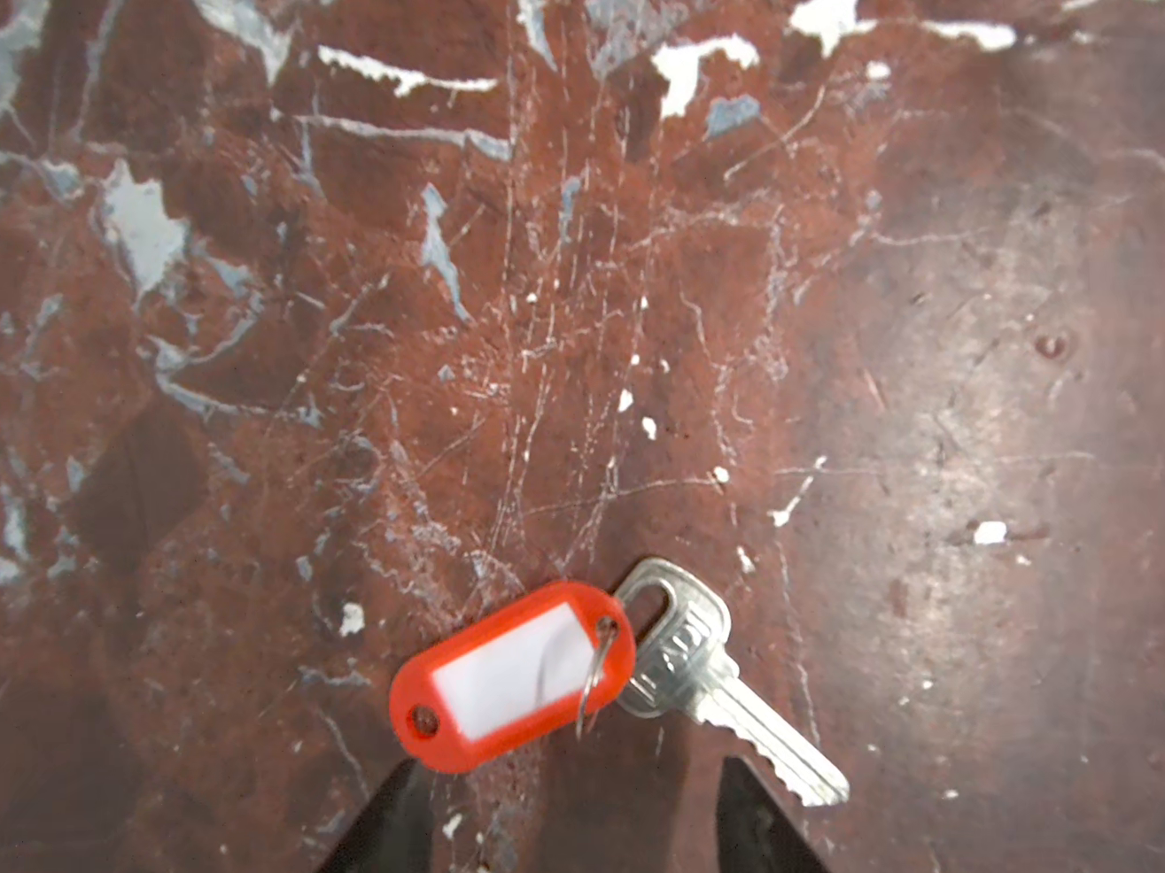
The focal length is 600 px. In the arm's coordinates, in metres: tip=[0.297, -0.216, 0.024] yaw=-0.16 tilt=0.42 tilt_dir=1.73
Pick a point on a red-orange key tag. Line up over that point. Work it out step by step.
Red-orange key tag: at (491, 687)
Going straight down, the gripper lands at: (581, 737)
Gap right in the image ≈ -0.015 m
Gap up in the image ≈ 0.011 m
Image right, in the arm's axes = (cos(yaw), sin(yaw)) = (cos(-0.16), sin(-0.16)) = (0.987, -0.159)
Image up, in the arm's axes = (-sin(yaw), cos(yaw)) = (0.159, 0.987)
Move = gap right * image right + gap up * image up = -0.015 * (0.987, -0.159) + 0.011 * (0.159, 0.987) = (-0.013, 0.013) m
Goal = tip + move = (0.297, -0.216) + (-0.013, 0.013) = (0.284, -0.203) m
Distance to move = sqrt((-0.013)^2 + 0.013^2) = 0.018 m
Lined up before the move (within 0.02 m)? 0.018 < 0.02, so yes
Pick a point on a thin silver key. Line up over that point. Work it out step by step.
Thin silver key: at (686, 676)
Going straight down, the gripper lands at: (581, 737)
Gap right in the image ≈ 0.019 m
Gap up in the image ≈ 0.012 m
Image right, in the arm's axes = (cos(yaw), sin(yaw)) = (cos(-0.16), sin(-0.16)) = (0.987, -0.159)
Image up, in the arm's axes = (-sin(yaw), cos(yaw)) = (0.159, 0.987)
Move = gap right * image right + gap up * image up = 0.019 * (0.987, -0.159) + 0.012 * (0.159, 0.987) = (0.021, 0.009) m
Goal = tip + move = (0.297, -0.216) + (0.021, 0.009) = (0.318, -0.207) m
Distance to move = sqrt(0.021^2 + 0.009^2) = 0.023 m
Lined up before the move (within 0.02 m)? 0.023 >= 0.02, so no
